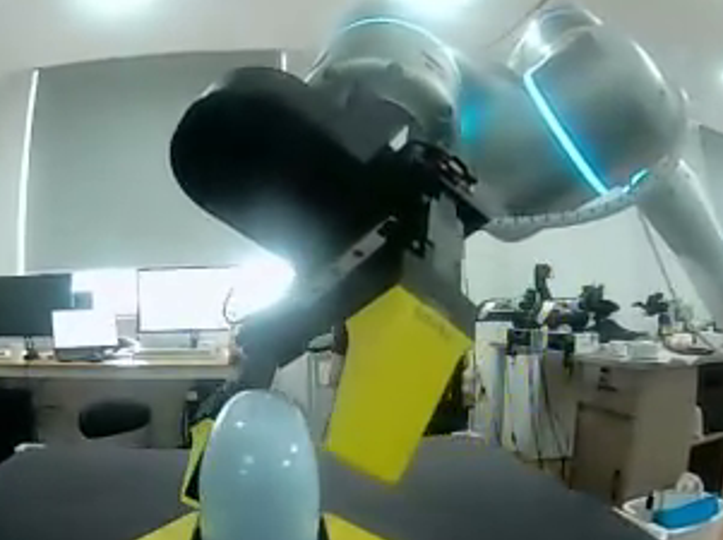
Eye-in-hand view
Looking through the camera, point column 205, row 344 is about 8 feet away.
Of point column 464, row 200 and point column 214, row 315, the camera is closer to point column 464, row 200.
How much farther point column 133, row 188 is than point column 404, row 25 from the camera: 8 feet.
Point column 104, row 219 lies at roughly 8 feet from the camera.
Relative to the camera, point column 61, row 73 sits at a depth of 8 feet.
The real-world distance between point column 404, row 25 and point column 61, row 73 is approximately 10 feet.
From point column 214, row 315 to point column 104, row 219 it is 3 feet.
